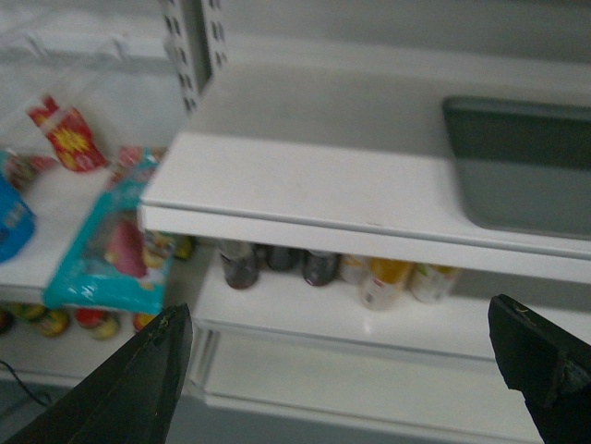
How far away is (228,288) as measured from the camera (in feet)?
2.212

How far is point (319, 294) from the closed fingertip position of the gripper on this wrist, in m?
0.579

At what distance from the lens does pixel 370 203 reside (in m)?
0.411

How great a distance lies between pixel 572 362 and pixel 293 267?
0.630 meters

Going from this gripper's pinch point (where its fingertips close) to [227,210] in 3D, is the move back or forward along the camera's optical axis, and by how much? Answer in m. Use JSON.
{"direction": "forward", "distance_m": 0.301}

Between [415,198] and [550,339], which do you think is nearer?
[550,339]

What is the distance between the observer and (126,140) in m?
0.758

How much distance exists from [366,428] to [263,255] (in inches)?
18.08

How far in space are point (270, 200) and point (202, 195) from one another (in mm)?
75

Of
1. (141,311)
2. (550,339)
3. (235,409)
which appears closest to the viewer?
(550,339)

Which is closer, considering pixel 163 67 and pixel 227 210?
pixel 227 210

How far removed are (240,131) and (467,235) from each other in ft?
1.012

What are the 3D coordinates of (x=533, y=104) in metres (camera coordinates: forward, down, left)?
(0.550, -0.188, -0.341)

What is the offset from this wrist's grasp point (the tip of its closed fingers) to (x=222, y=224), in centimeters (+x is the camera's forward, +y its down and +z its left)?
(30.1, -2.9, 9.7)

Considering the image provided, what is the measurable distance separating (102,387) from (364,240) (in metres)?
0.338

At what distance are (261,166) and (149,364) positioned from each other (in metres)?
0.385

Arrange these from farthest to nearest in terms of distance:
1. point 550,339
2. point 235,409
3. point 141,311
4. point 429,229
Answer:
point 235,409, point 141,311, point 429,229, point 550,339

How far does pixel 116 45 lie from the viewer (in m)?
0.600

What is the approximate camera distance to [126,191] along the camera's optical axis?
0.697 meters

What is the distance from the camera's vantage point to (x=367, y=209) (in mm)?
404

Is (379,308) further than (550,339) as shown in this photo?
Yes

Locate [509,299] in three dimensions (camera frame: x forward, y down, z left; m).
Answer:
(0.094, 0.018, -0.052)

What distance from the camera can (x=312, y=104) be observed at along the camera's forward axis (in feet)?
1.781

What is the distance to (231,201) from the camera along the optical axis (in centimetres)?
40.8

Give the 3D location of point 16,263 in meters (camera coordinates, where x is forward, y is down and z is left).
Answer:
(0.633, 0.057, 0.493)

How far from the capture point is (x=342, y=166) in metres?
0.452

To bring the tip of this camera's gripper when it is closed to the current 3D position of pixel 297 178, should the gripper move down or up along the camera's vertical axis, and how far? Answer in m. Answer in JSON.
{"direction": "up", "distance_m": 0.083}
